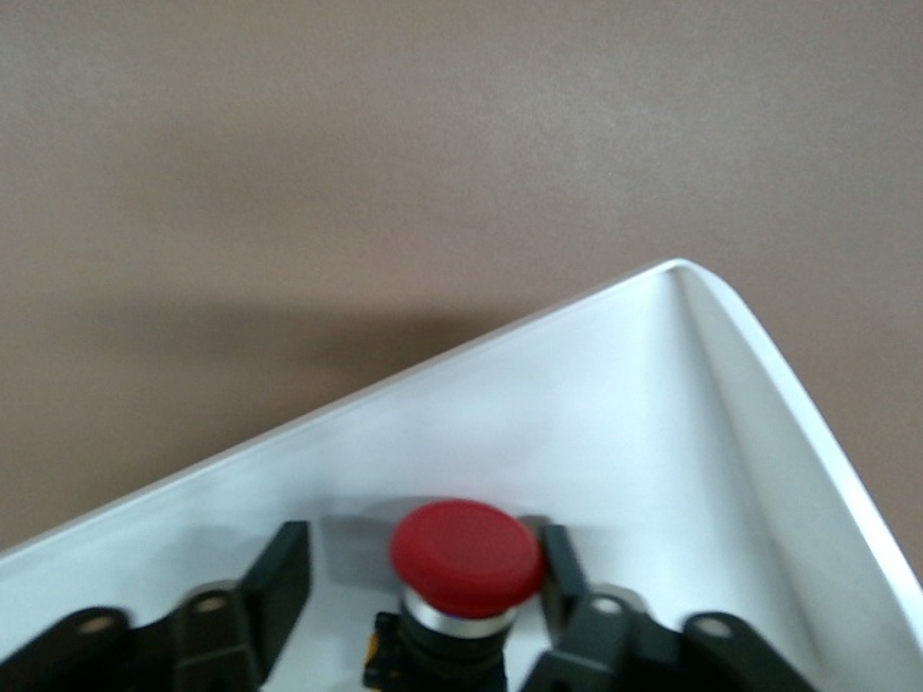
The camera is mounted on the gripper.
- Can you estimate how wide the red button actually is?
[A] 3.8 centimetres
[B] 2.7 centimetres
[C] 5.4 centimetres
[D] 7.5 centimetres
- [A] 3.8 centimetres
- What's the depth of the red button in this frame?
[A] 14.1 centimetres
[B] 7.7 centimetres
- [A] 14.1 centimetres
